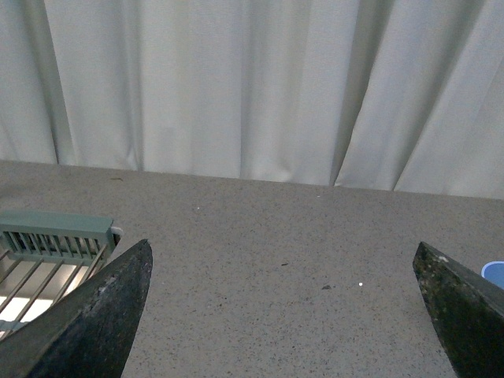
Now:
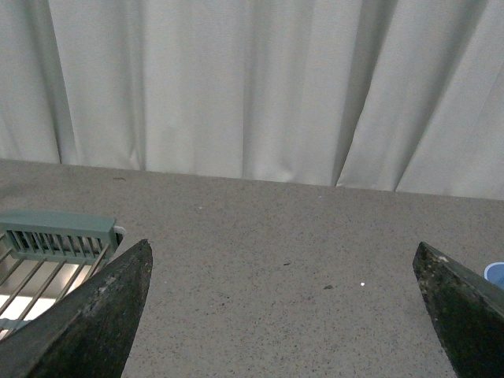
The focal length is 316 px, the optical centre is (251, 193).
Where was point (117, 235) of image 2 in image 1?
[114, 236]
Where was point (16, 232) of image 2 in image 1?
[12, 233]
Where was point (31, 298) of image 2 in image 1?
[28, 300]
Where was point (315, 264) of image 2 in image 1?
[313, 264]
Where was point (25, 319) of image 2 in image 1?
[22, 321]
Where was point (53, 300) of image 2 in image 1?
[51, 301]
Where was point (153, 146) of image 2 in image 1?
[150, 146]
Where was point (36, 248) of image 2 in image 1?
[33, 249]
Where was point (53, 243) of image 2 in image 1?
[50, 244]
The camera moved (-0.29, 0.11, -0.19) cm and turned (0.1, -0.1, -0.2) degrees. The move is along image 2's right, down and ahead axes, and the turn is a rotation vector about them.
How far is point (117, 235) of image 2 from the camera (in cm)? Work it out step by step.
Match in image 1: (114, 236)
Lens distortion: small
Without the rotation = (114, 236) rotated by (-0.1, 0.1, 0.2) degrees = (114, 236)
Disparity in x = 114 - 117 = -3 px, too small to triangulate
Depth ≈ 53.0 cm
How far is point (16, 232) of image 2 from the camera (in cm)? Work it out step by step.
Match in image 1: (12, 233)
Lens distortion: small
Without the rotation = (12, 233) rotated by (-0.1, 0.1, 0.2) degrees = (13, 233)
Disparity in x = 13 - 16 = -3 px, too small to triangulate
Depth ≈ 49.7 cm
